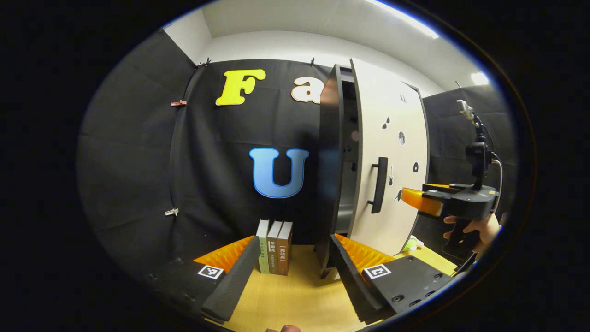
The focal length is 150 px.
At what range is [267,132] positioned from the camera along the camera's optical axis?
799 millimetres

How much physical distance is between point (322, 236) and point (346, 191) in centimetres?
31.8

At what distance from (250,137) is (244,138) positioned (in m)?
0.035

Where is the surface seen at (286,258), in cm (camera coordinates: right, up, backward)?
(-3.0, -41.1, -48.2)

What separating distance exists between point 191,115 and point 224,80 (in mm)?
340

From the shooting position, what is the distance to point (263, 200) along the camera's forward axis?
814 millimetres

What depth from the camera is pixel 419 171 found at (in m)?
0.363

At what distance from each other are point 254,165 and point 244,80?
63.4 cm

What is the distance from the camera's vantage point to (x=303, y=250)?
2.346 ft

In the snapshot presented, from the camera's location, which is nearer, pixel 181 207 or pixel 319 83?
pixel 181 207

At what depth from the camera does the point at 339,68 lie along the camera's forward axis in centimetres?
39.1

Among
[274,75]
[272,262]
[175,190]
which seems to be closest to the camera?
[272,262]

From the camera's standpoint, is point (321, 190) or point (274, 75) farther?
point (274, 75)

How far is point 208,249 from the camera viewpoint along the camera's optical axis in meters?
0.710

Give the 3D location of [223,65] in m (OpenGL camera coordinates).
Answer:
(-0.498, 0.824, -0.717)

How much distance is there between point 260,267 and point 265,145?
70.5 centimetres

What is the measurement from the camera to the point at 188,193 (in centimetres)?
68.4

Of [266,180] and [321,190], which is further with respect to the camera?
[266,180]

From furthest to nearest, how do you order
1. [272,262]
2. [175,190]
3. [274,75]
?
1. [274,75]
2. [175,190]
3. [272,262]

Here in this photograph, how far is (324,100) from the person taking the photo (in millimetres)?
600

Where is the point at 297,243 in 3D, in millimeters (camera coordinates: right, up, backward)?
(23, -560, -843)

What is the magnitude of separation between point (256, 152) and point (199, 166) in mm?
350

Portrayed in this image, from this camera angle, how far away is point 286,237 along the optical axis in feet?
1.592
